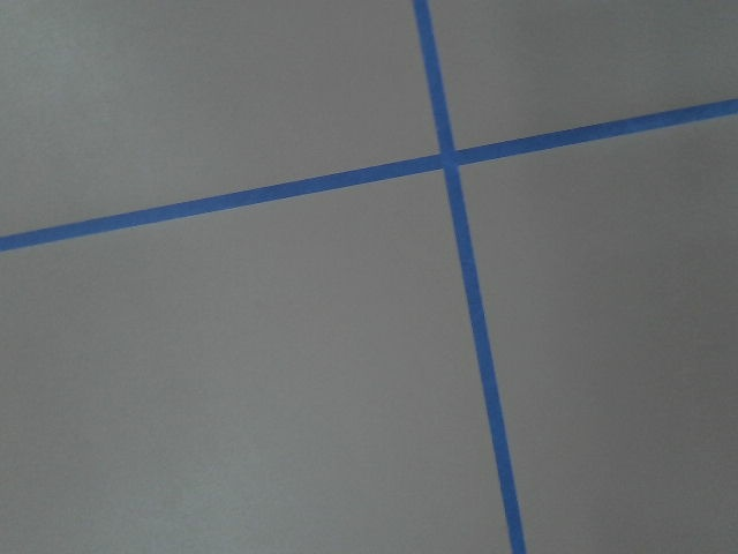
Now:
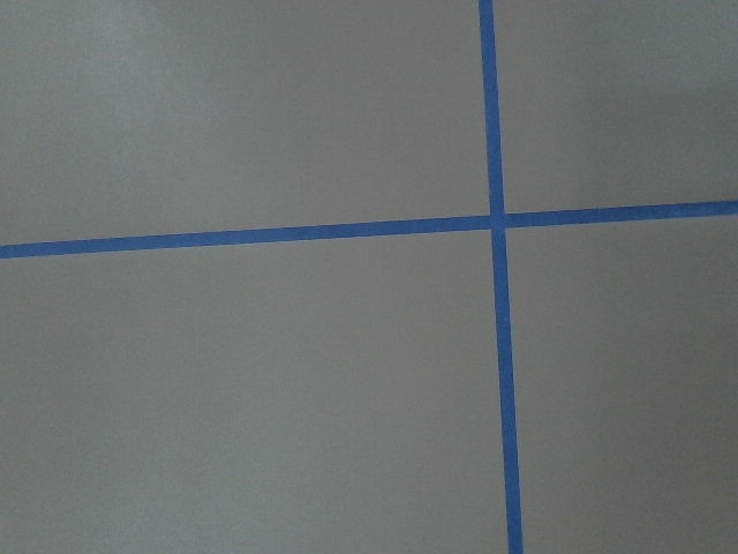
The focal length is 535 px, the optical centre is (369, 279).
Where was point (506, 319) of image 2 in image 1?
[470, 261]
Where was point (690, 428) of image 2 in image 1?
[667, 348]
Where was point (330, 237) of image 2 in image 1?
[274, 198]
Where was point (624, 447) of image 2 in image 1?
[603, 375]
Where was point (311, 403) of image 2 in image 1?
[279, 375]
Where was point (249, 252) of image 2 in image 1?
[190, 225]
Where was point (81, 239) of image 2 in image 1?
[6, 235]
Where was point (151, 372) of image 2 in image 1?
[105, 366]
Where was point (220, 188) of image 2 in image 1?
[149, 161]
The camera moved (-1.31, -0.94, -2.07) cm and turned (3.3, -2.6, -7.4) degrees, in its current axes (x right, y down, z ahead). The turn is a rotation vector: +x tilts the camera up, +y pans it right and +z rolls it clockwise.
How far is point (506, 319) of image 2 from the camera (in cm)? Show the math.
Same point in image 1: (470, 261)
Lens distortion: small
With the camera's turn undone = (470, 261) rotated by (-3.3, 2.6, 7.4) degrees = (495, 307)
Disparity in y = 307 - 319 = -12 px
Pixels from centre = 307 - 279 = 28 px
Depth = (focal length · move down - pixels from centre · move ahead) / disparity = (535 · (-0.94) - 28 · (-2.07)) / (-12) = (-502.9 - (-57.96)) / (-12) = -444.94 / (-12) = 37.1 cm
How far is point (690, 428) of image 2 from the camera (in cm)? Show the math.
Same point in image 1: (667, 348)
Lens distortion: small
With the camera's turn undone = (667, 348) rotated by (-3.3, 2.6, 7.4) degrees = (689, 423)
Disparity in y = 423 - 428 = -5 px, too small to triangulate
Depth ≈ 36.2 cm
